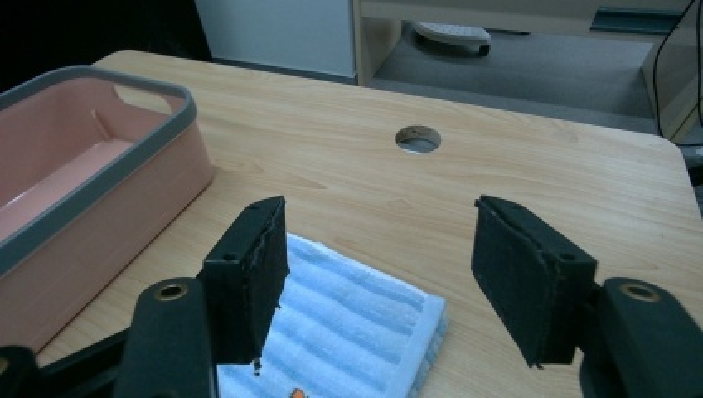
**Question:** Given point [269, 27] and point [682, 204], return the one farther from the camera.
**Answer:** point [269, 27]

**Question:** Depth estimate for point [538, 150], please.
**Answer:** 37 cm

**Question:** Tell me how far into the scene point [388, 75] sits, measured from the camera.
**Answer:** 165 cm

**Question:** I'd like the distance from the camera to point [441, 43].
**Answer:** 184 cm

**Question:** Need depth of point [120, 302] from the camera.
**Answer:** 28 cm

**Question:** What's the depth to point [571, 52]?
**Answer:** 169 cm

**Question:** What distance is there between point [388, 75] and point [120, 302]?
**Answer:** 156 cm

